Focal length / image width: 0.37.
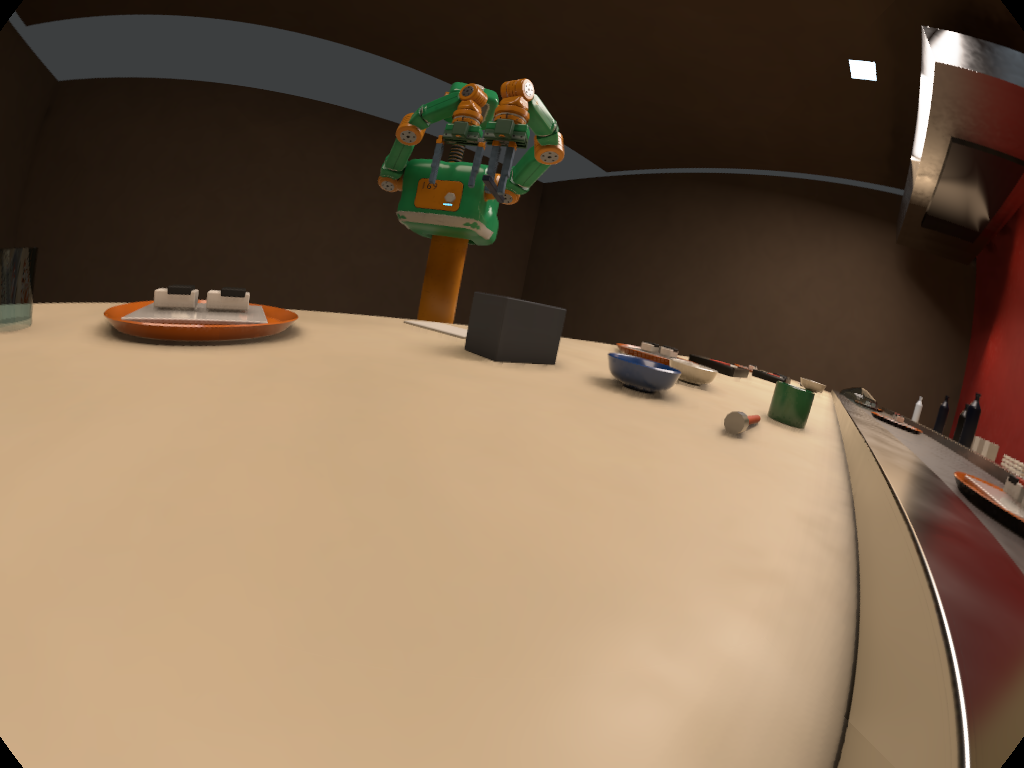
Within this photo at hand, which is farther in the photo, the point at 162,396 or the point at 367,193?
the point at 367,193

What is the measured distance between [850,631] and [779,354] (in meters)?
5.453

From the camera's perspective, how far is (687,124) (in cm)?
347.9

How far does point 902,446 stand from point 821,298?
5199 mm

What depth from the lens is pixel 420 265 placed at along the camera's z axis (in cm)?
635.2

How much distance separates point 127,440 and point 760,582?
26.1 centimetres

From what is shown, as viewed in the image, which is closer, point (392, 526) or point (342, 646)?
point (342, 646)

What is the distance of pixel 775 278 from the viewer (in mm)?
4177

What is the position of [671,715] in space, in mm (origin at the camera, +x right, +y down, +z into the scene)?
(35, 73, 54)

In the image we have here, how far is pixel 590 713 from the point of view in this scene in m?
0.056

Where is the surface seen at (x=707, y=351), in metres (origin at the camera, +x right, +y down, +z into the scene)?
(2.903, -0.483, 5.035)

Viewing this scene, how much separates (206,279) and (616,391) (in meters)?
6.066

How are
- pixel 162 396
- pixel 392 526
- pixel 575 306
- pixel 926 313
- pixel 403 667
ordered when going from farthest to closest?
pixel 575 306, pixel 926 313, pixel 162 396, pixel 392 526, pixel 403 667

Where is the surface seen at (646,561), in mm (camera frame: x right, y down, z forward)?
(47, 62, 115)

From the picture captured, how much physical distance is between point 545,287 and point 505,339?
7.366m

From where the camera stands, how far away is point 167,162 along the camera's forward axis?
3.028 meters

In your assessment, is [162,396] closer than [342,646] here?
No

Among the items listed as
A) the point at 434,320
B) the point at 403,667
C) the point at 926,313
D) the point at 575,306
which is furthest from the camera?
the point at 575,306

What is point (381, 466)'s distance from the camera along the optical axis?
5.83 inches

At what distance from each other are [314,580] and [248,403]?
14.1 centimetres

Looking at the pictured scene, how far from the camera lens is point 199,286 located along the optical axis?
13.178ft

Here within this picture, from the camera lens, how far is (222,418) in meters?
0.147

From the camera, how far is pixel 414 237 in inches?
240.27
